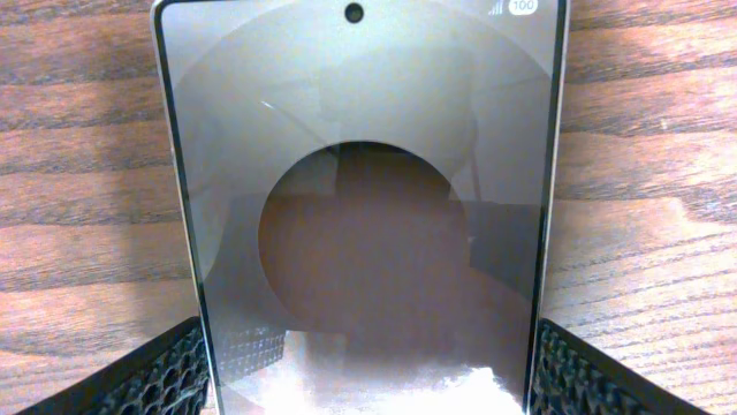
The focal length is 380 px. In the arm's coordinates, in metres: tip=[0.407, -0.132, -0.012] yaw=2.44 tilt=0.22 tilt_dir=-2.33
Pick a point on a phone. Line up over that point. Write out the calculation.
Phone: pixel (364, 111)
Going straight down, the gripper lands at: (367, 340)
Gap right in the picture ≈ -0.001 m
Gap up in the picture ≈ 0.055 m
Picture right, in the arm's axes = (cos(yaw), sin(yaw)) = (cos(2.44), sin(2.44)) = (-0.764, 0.645)
Picture up, in the arm's axes = (-sin(yaw), cos(yaw)) = (-0.645, -0.764)
Move = gap right × picture right + gap up × picture up = -0.001 × (-0.764, 0.645) + 0.055 × (-0.645, -0.764) = (-0.035, -0.043) m
Goal = tip + move = (0.407, -0.132) + (-0.035, -0.043) = (0.372, -0.175) m
Length of the move = √((-0.035)² + (-0.043)²) = 0.055 m
Already lined up (within 0.02 m)? 0.055 ≥ 0.02, so no
